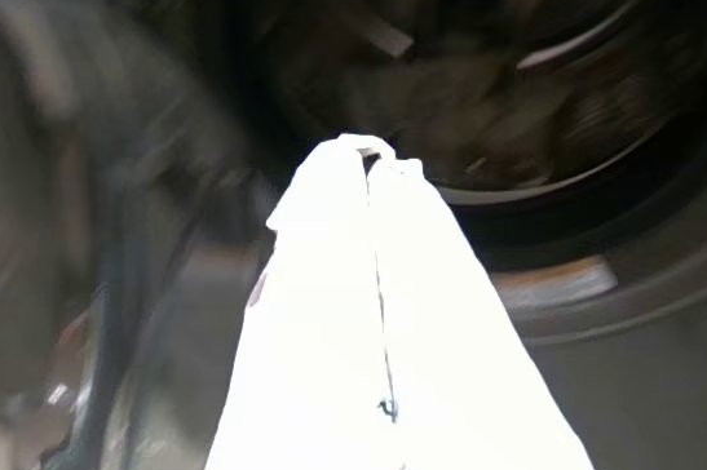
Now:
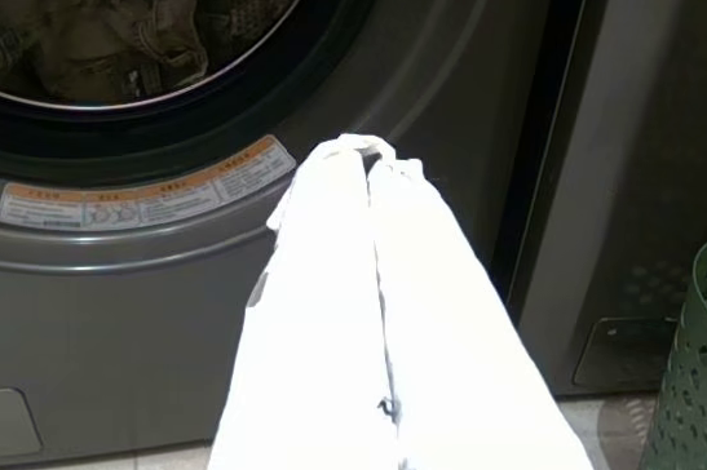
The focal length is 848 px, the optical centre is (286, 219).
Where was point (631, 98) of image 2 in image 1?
out of view
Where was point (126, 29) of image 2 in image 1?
[478, 129]
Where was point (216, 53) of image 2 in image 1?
[559, 166]
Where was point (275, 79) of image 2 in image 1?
[610, 209]
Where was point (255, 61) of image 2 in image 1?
[593, 182]
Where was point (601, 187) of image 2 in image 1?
out of view
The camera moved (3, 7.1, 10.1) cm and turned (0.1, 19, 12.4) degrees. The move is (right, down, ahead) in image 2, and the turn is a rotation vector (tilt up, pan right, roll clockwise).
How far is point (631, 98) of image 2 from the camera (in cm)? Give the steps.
Match in image 1: out of view, so can't triangulate
Estimated depth ≈ 66.5 cm
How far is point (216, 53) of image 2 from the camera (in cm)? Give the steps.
Match in image 1: (559, 166)
Lens distortion: small
With the camera's turn undone = (559, 166) rotated by (-0.1, -19, -12.4) degrees = (254, 145)
Shift in y = 145 - 53 = 92 px
Pixels from centre = 145 - 219 = -74 px
Depth = (focal length · move down - pixels from centre · move ahead) / shift = (848 · 7.1 - (-74) · 10.1) / 92 = (6020.8 - (-747.4)) / 92 = 6768.2 / 92 = 73.6 cm
